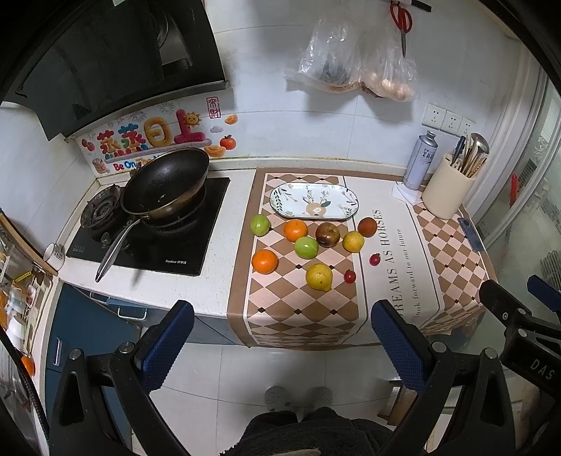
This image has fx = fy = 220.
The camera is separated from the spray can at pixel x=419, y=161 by 62 centimeters.
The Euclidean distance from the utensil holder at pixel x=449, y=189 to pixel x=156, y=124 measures 106 centimeters.
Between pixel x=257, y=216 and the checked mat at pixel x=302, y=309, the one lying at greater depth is pixel x=257, y=216.
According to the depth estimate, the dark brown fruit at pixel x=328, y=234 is 53 centimeters from the camera.
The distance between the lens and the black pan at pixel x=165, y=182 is 66 centimeters.
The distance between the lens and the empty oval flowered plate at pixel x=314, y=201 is 67 centimeters.
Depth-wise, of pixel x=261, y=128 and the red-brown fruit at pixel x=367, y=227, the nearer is the red-brown fruit at pixel x=367, y=227.
